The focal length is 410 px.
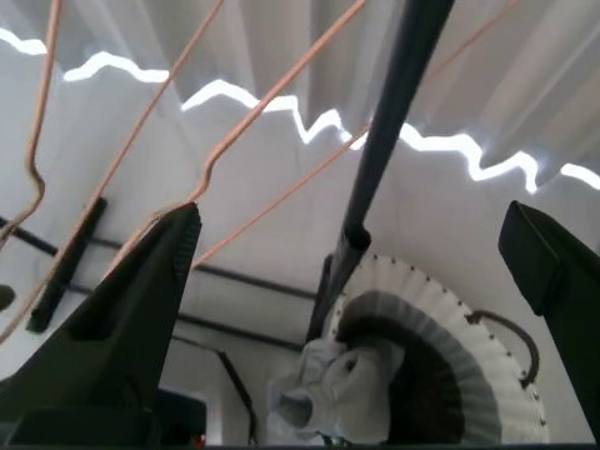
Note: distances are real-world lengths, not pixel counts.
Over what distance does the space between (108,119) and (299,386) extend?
3.570 feet

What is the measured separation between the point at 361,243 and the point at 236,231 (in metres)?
0.769

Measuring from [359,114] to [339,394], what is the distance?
2.710 ft

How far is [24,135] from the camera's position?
128.5cm

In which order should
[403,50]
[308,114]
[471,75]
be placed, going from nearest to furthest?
[403,50], [471,75], [308,114]

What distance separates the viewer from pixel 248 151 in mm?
1264

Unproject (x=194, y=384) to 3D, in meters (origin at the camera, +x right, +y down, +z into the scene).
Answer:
(-0.218, 0.329, 0.840)

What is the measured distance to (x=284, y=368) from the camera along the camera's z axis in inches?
41.66

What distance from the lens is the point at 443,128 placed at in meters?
1.203

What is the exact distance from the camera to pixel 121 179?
4.063 feet

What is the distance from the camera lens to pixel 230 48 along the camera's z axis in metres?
1.136

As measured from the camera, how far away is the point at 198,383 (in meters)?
0.841

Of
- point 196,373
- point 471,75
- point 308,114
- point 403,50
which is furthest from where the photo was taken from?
point 308,114

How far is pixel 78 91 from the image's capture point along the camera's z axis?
132.9 cm

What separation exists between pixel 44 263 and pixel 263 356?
0.666 metres

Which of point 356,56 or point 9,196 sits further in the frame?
point 9,196

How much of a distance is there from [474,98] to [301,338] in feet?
2.614

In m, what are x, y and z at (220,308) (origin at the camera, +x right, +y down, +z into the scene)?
(-0.216, 0.226, 1.110)

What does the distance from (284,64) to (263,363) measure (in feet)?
2.705

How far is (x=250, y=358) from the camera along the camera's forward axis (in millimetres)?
1067

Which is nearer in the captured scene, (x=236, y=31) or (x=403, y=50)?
(x=403, y=50)

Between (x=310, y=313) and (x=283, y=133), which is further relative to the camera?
(x=283, y=133)

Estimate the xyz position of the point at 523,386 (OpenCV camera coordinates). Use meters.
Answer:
(0.371, 0.270, 0.649)
